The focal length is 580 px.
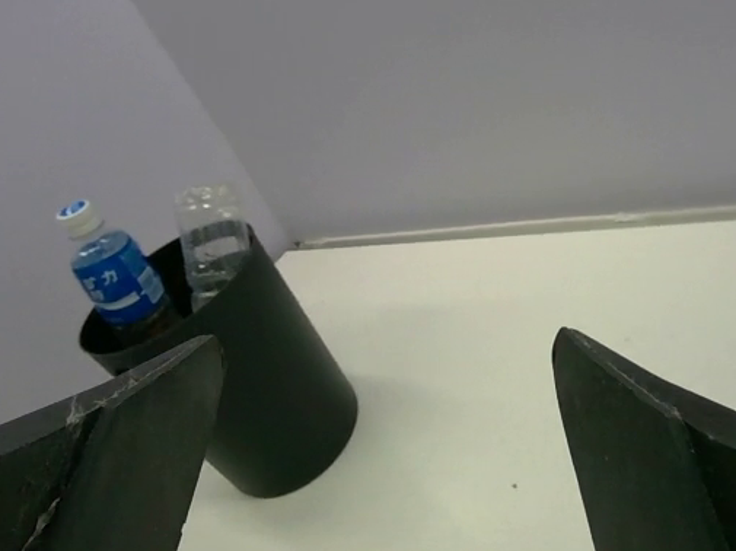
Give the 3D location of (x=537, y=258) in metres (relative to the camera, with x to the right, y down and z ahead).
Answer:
(0.221, -0.022, 0.740)

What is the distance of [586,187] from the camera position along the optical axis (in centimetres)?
75.0

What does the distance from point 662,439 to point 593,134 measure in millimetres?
685

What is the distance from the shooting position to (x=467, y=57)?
2.318ft

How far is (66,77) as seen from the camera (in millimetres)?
795

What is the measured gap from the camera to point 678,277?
60.6cm

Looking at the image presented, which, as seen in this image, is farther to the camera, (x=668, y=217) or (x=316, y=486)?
(x=668, y=217)

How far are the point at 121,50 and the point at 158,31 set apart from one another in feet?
0.294

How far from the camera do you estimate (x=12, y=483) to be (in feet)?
0.248

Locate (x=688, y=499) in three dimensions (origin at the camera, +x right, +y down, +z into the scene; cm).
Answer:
(4.4, 3.0, 7.5)

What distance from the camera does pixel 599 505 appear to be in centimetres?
11.4

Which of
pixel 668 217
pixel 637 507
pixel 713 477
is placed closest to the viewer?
pixel 713 477

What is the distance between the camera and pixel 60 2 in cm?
79.2

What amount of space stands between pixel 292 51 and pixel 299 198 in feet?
0.943

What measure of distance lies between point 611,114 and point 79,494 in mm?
703

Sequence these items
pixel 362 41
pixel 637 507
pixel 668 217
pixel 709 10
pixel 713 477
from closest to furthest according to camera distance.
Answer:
pixel 713 477
pixel 637 507
pixel 709 10
pixel 668 217
pixel 362 41

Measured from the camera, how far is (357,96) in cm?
83.2

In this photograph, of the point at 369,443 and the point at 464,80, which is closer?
the point at 369,443

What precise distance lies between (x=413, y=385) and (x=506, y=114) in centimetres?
36.5

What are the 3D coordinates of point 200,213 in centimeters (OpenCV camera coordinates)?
(-14.8, -5.5, 52.2)

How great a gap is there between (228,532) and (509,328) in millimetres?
376

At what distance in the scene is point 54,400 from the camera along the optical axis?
77.9cm
